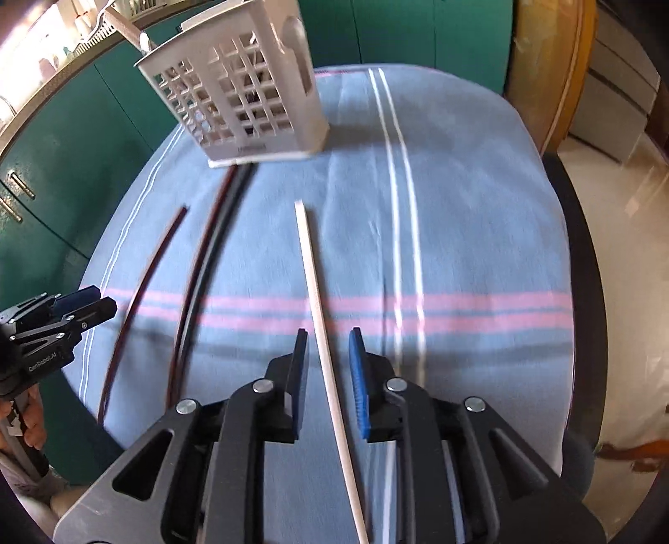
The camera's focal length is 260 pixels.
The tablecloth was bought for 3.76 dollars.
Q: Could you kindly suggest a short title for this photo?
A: Sorting chopsticks by gripper
Q: Please identify which of the white chopstick at 324,334 and point 295,217 is nearest the camera.
A: the white chopstick at 324,334
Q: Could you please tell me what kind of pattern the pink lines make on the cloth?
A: Stripes
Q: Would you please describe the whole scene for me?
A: Several thin sticks lie on a table covered with a blue cloth, with a pale plastic basket at the far end. Black gripper jaws reach in from the near edge, and another black device with a hand beside it is visible on the left. Green cabinets stand behind the table.
Q: I'd like the distance from the camera to point 384,242. [meters]
A: roughly 0.171 m
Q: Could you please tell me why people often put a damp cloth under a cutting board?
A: A damp cloth helps keep the cutting board from slipping while someone is chopping.
Q: Which is at a greater distance from the camera, point 512,225 or point 213,263?
A: point 213,263
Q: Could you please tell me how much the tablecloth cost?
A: The tablecloth cost 3.76 dollars.
Q: the depth at point 494,385? [meters]
A: roughly 0.118 m
